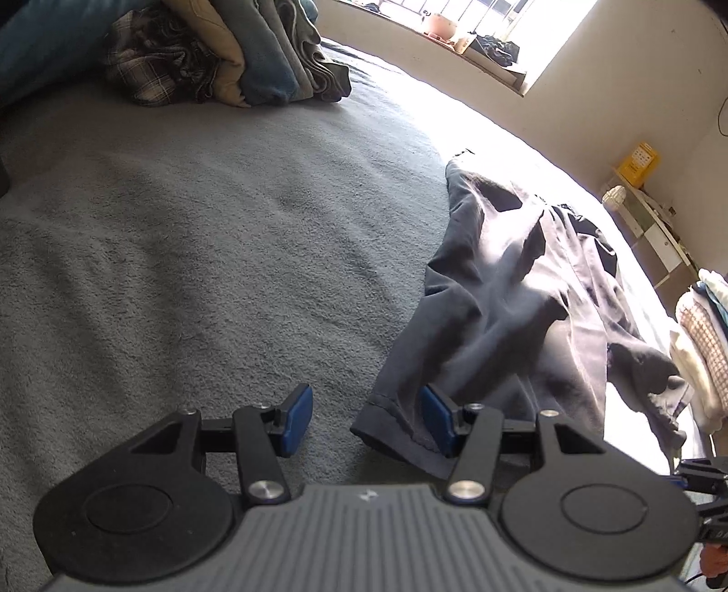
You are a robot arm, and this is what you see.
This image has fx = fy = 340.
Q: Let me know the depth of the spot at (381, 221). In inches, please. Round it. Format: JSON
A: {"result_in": 11}
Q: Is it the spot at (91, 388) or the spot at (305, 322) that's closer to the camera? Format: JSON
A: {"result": "spot at (91, 388)"}
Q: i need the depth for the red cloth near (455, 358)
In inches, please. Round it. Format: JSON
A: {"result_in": null}
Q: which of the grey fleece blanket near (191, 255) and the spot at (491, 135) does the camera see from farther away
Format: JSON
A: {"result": "spot at (491, 135)"}
